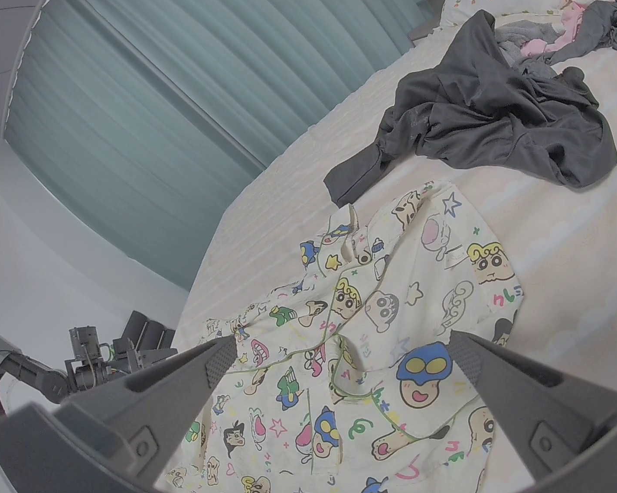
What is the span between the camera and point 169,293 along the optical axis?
7.174ft

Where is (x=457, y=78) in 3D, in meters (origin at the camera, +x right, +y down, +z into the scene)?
(0.185, -0.213, 0.199)

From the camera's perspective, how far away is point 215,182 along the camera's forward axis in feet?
5.160

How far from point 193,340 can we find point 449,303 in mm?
666

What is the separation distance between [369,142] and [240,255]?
0.488m

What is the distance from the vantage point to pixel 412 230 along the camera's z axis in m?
0.230

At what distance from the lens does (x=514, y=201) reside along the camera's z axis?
6.57 inches

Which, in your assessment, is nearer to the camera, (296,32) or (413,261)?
(413,261)

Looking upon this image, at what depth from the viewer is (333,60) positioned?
3.530ft

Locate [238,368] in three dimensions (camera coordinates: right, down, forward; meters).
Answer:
(-0.123, 0.210, 0.359)

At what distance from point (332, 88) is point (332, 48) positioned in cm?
25.3

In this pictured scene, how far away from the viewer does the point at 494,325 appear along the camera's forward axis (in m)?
0.137

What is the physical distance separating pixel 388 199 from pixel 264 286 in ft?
0.974

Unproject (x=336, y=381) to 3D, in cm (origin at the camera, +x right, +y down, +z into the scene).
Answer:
(2.3, 12.4, 19.0)

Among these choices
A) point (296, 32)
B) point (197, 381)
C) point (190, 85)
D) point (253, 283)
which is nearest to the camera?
point (197, 381)

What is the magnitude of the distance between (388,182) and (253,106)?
1.280 meters

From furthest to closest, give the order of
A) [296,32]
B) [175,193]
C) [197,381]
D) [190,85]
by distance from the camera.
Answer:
[175,193] > [190,85] > [296,32] > [197,381]

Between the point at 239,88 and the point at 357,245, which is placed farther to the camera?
the point at 239,88

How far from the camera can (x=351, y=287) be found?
0.849ft

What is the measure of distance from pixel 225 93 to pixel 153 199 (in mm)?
1041

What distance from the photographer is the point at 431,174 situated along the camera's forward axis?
0.277 meters

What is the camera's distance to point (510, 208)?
16.8 centimetres

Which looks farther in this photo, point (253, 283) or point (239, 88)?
point (239, 88)
